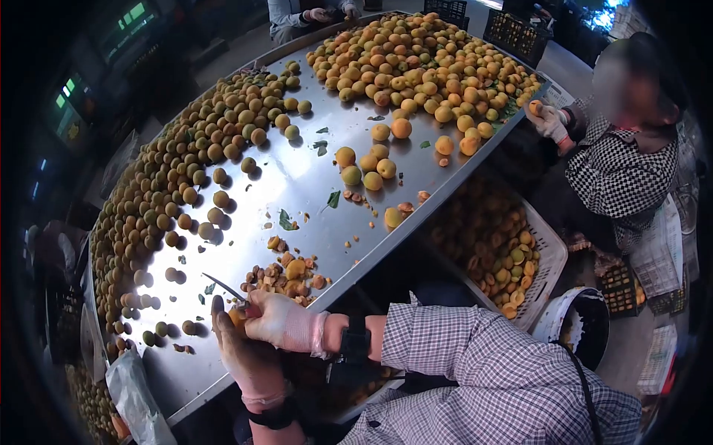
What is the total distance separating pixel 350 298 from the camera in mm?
537

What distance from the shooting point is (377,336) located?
0.261 metres

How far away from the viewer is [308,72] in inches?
28.25

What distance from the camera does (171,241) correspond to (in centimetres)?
46.7

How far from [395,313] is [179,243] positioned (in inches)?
23.69

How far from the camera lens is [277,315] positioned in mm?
261

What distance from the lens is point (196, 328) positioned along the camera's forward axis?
0.396 meters

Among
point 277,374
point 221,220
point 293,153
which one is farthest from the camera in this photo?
point 293,153

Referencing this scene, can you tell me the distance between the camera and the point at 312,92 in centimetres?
66.7

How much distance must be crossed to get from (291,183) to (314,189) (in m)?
0.063

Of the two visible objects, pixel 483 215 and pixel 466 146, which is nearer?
pixel 466 146

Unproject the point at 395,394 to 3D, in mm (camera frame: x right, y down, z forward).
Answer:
(58, 329, 369)

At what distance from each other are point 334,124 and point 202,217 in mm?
466

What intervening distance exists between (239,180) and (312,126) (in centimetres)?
25.5

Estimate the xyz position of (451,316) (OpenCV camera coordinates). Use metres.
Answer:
(0.110, 0.112, 0.267)

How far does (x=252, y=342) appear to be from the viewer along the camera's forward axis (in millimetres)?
263

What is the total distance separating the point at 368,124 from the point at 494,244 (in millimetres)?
496

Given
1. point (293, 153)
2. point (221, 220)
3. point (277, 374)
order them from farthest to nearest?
1. point (293, 153)
2. point (221, 220)
3. point (277, 374)

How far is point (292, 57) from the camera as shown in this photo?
2.545 ft

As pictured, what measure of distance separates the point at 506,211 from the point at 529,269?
22.6cm

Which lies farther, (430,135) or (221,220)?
(430,135)

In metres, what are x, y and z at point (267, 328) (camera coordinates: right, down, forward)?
(-0.123, 0.122, 0.248)
